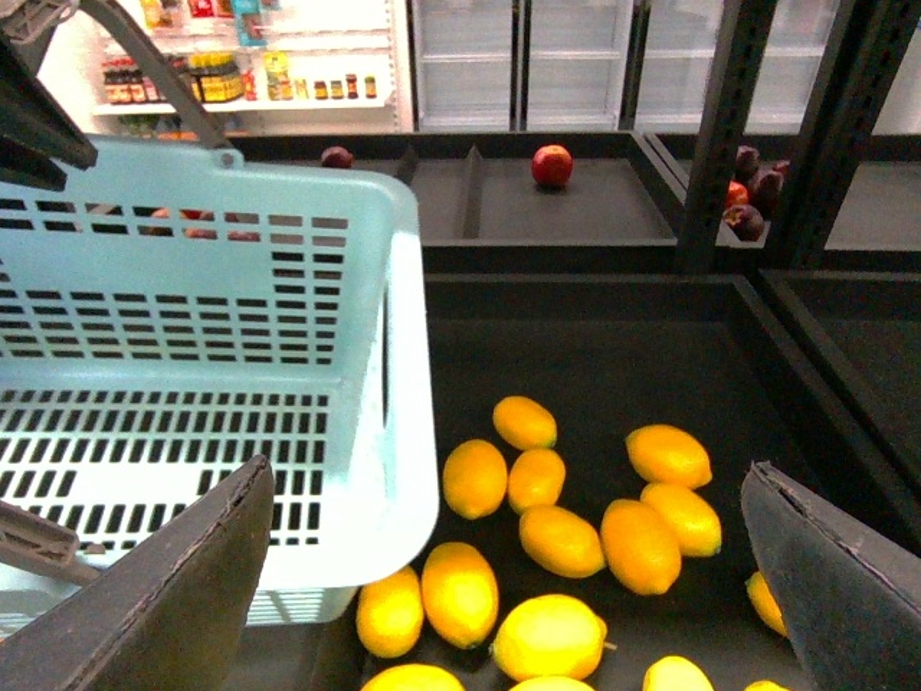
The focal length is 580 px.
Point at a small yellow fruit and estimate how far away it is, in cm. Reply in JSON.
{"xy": [561, 540], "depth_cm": 49.4}
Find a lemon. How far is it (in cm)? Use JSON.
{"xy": [664, 452], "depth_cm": 59.1}
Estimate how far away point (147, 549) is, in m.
0.074
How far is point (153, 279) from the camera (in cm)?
42.2
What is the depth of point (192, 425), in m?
0.455
